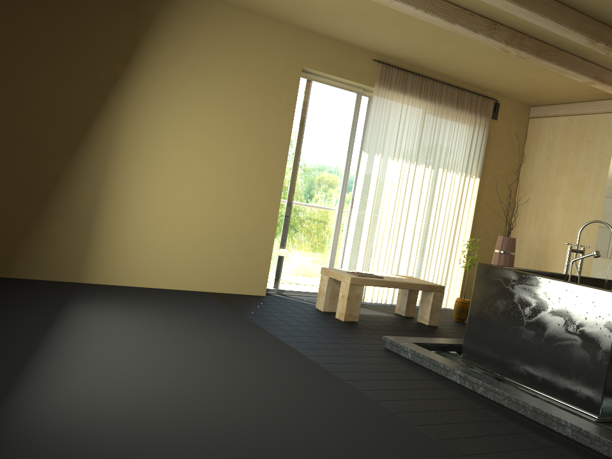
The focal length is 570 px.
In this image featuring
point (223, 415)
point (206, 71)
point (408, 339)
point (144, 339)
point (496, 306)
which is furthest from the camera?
point (206, 71)

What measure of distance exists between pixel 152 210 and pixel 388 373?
8.59 feet

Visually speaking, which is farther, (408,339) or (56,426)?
(408,339)

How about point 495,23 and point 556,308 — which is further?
point 495,23

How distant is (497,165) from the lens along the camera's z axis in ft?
23.0

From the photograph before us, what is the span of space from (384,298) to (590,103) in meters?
3.23

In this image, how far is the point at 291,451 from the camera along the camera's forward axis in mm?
2206

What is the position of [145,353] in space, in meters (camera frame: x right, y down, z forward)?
(-0.89, 0.69, 3.15)

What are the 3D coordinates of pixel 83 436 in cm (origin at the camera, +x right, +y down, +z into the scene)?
(-80, 75, 204)

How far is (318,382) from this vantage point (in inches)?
124

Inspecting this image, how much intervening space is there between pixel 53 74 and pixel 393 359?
11.3ft

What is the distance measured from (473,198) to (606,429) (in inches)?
158

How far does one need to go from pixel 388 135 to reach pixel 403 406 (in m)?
3.74

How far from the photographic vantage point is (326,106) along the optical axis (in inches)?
235

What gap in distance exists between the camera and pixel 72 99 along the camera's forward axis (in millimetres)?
4613

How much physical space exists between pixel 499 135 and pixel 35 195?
5255 mm

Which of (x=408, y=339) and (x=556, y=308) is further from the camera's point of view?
(x=408, y=339)

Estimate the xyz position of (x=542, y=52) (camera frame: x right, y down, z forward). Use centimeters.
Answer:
(201, -151, 483)

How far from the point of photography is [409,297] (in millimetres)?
5798

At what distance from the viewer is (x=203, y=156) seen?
17.1ft

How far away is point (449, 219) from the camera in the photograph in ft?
21.9

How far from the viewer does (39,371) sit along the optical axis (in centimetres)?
261

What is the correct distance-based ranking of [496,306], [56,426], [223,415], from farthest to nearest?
[496,306]
[223,415]
[56,426]
